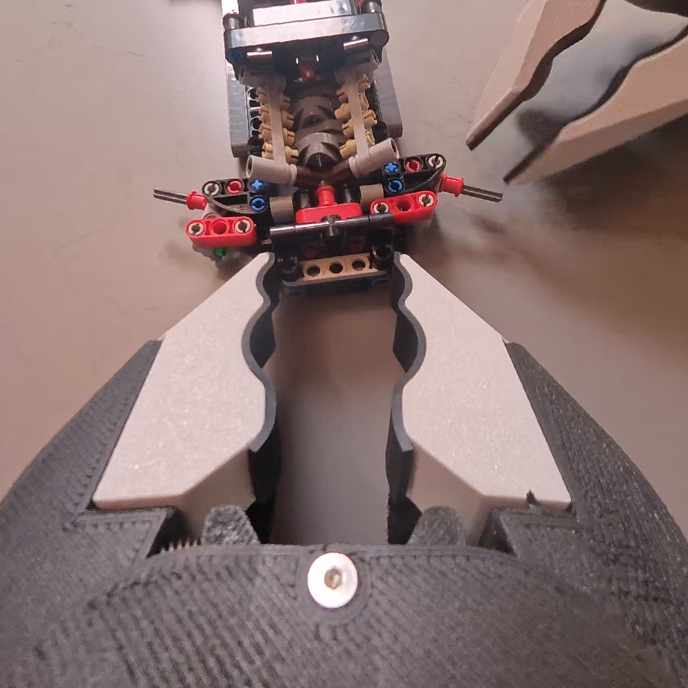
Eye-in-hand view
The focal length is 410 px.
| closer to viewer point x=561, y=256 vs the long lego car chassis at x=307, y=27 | the long lego car chassis at x=307, y=27 |
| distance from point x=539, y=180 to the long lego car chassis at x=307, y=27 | 0.112 m |
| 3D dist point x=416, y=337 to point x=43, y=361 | 0.142 m |
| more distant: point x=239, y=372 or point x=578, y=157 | point x=578, y=157 |
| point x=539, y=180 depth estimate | 0.172 m |
